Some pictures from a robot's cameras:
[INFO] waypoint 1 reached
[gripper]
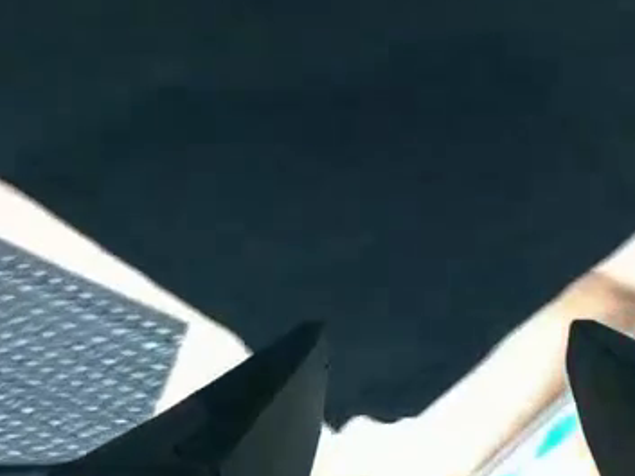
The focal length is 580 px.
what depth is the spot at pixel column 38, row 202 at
187 millimeters
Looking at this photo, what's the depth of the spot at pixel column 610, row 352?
84 millimeters
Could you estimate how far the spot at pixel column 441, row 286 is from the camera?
170 millimeters
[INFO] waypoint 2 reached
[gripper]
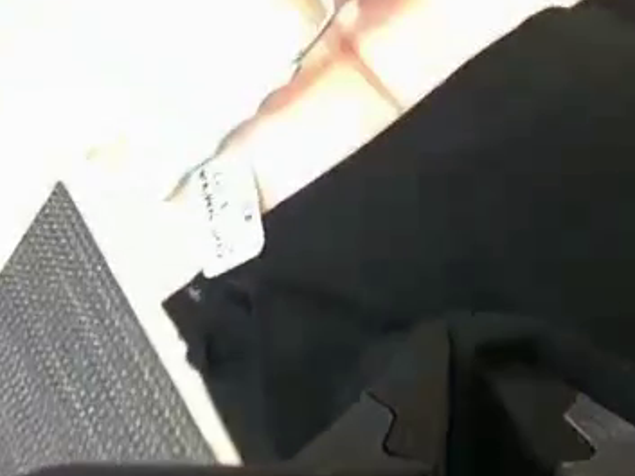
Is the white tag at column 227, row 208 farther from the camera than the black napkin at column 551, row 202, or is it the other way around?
the white tag
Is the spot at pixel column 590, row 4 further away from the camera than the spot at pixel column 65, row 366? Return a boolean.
false
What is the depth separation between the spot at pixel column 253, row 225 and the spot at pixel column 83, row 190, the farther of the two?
65 millimeters
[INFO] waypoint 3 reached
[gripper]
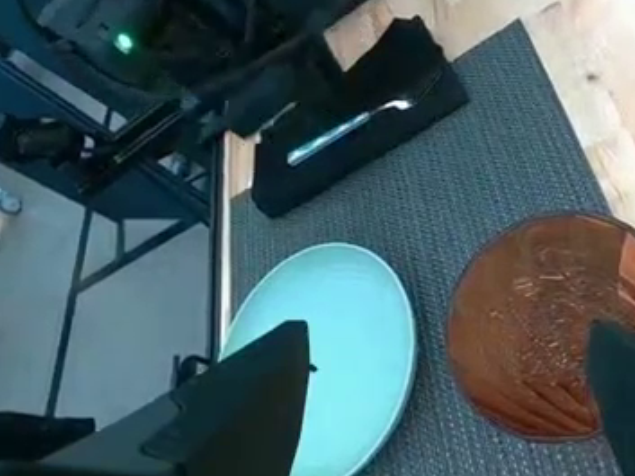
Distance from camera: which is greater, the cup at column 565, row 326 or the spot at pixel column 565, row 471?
the spot at pixel column 565, row 471
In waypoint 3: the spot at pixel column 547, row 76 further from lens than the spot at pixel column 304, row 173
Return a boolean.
false
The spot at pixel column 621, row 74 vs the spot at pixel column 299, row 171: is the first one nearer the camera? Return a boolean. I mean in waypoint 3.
true
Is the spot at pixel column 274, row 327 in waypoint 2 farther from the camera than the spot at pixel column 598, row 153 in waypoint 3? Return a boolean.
false
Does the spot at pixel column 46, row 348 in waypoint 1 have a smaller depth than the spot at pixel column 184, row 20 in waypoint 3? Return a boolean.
true
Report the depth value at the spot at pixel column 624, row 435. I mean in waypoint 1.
80 millimeters
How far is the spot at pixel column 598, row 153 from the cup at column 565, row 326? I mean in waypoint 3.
245 millimeters
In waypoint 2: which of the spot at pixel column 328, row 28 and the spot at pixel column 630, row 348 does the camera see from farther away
the spot at pixel column 328, row 28
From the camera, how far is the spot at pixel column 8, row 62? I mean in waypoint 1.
172 millimeters
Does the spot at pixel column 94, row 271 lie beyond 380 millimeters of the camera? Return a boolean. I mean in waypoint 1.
false
